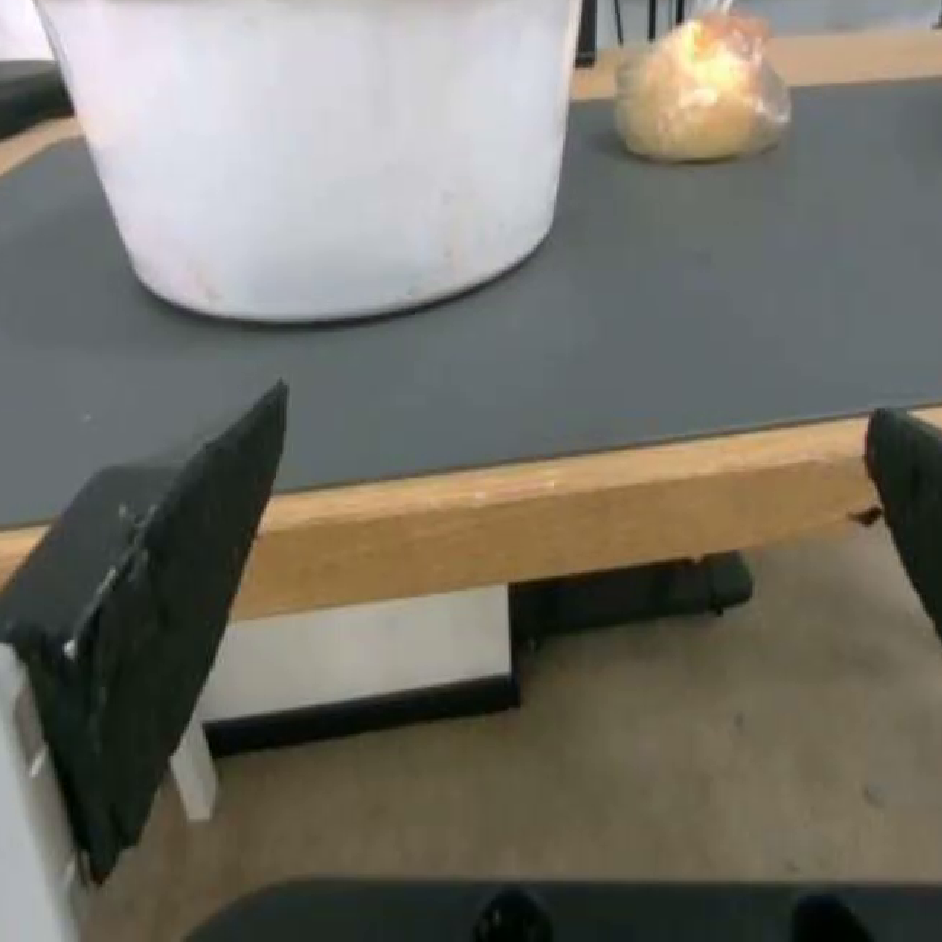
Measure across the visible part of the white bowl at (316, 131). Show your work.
Real span ≈ 18.6 cm
Opposite edges: (92, 151), (567, 110)
Span in the image = √((567 − 92)² + (151 − 110)²) = 477 px
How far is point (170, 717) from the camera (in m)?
0.090
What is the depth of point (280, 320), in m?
0.278
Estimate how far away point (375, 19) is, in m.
0.229
